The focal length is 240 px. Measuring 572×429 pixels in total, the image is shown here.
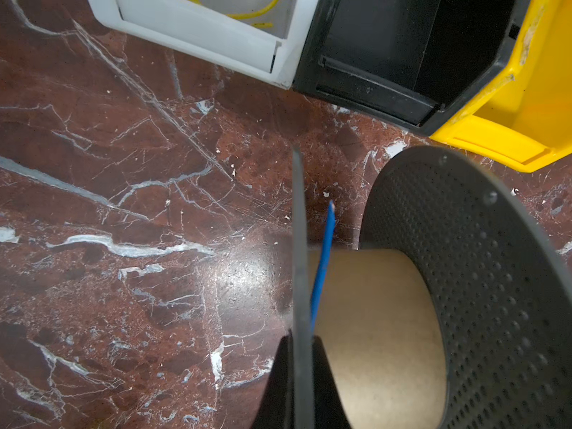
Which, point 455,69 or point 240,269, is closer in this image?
point 455,69

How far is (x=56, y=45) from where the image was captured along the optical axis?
0.176 m

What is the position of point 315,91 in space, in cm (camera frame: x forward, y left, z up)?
(17.1, -2.2, 8.2)

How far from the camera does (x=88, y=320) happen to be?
22.6cm

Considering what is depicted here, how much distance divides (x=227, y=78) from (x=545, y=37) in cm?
30.1

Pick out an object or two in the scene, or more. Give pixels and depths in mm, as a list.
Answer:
- white bin (220, 40): 152 mm

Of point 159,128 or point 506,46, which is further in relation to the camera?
point 159,128

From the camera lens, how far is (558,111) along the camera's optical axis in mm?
196

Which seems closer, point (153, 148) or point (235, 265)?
point (153, 148)

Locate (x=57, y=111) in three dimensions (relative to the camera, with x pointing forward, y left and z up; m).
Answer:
(0.185, 0.164, 0.069)

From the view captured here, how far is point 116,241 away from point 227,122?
13.2 centimetres

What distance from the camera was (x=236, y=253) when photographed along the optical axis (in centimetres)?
22.9

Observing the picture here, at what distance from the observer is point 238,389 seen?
267 millimetres

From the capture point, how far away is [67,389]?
240 mm

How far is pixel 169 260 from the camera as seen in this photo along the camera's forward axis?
0.222m

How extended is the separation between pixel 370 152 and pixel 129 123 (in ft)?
0.660

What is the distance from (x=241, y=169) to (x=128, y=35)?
115 millimetres

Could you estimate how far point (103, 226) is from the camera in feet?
0.683
